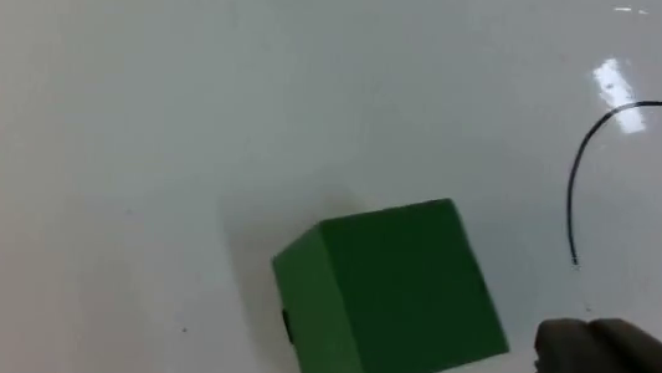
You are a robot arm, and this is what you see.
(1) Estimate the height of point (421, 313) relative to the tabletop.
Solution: approx. 53 mm
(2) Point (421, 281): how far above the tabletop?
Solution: approx. 53 mm
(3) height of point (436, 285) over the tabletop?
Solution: approx. 54 mm
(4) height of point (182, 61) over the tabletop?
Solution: approx. 0 mm
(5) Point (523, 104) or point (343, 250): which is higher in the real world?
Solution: point (343, 250)
